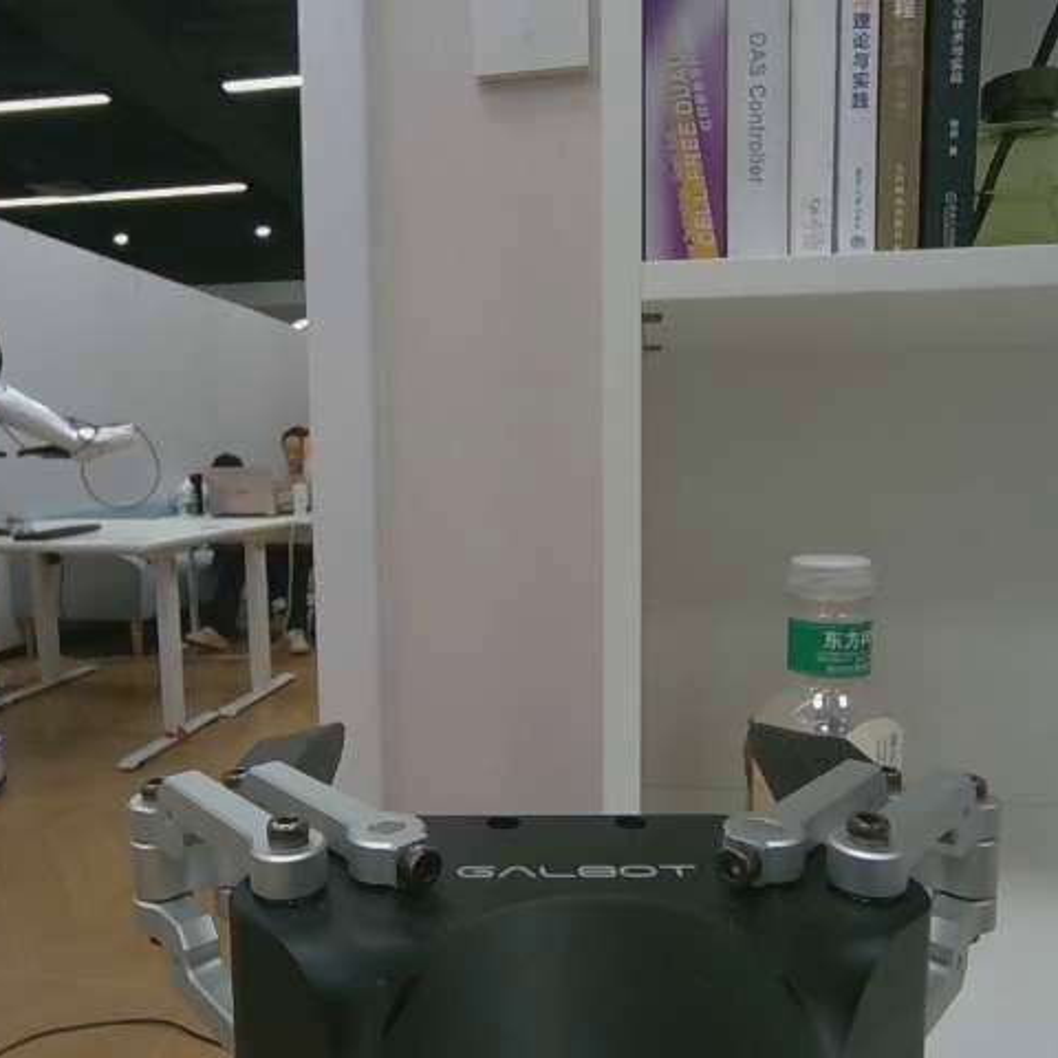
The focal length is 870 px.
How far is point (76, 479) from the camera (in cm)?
435.7
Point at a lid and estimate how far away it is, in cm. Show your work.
Location: (816, 574)
Edges: (787, 576), (871, 576)
Apparent size = 871 − 787 = 84 px
Real size ≈ 3.9 cm
Distance = focal length × real size / apparent size = 870 × 3.9 / 84 = 40.4 cm
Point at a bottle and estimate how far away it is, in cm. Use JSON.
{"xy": [1045, 170], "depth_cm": 47.1}
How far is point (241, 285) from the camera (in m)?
6.321
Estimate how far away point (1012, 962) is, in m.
0.430
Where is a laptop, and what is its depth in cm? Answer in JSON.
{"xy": [239, 490], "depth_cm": 421.6}
